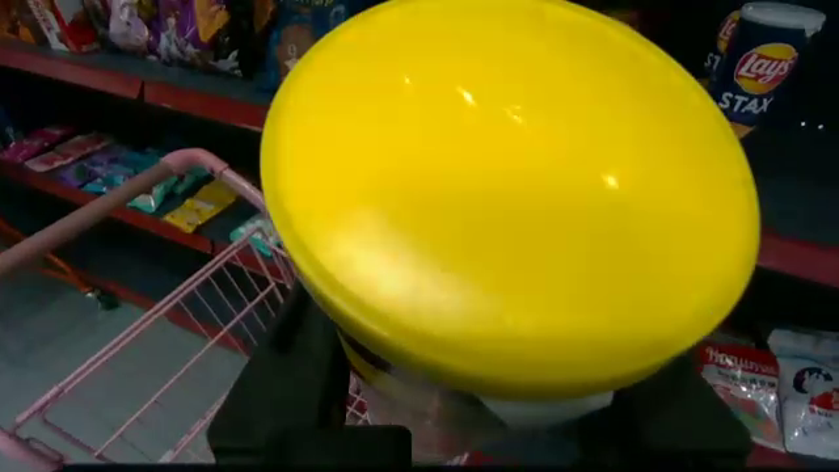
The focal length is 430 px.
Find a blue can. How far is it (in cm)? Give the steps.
Location: (776, 28)
Edges: (732, 38), (788, 74)
Apparent size = sqrt((788 - 732)^2 + (74 - 38)^2) = 67 px
True size ≈ 6.6 cm
Distance from the camera = focal length * true size / apparent size = 430 * 6.6 / 67 = 42.4 cm
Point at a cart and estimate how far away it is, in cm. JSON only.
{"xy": [188, 400], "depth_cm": 130.9}
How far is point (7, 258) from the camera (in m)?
0.495
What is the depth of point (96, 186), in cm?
122.4
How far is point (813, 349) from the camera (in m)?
0.791
